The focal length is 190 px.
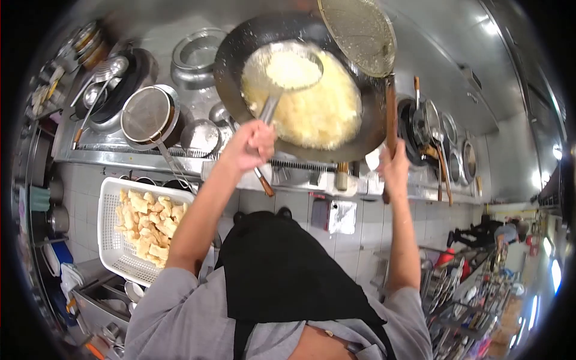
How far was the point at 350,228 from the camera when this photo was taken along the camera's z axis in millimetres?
1365

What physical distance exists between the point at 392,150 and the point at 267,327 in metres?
0.434

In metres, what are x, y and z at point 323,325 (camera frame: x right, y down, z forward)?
(0.037, 0.168, 0.171)

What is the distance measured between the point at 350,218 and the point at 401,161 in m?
1.062

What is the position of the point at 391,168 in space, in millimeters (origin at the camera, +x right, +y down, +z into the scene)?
(222, -35, 372)

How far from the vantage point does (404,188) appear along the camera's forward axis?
1.187ft

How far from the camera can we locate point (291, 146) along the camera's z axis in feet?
2.047

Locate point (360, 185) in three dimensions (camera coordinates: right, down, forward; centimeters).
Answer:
(35.0, 0.5, 90.2)

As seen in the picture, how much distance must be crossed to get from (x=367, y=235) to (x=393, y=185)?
164.1 cm

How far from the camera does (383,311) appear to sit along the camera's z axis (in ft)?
0.776

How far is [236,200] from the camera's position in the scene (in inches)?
58.31

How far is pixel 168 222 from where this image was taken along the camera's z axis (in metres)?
0.513

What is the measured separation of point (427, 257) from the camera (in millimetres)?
1729

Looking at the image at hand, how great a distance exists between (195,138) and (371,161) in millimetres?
836

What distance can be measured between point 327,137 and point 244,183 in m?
0.367

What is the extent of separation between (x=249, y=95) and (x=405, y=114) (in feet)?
3.040

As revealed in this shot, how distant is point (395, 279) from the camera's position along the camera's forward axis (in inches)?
14.01

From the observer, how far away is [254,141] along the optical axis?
0.331m
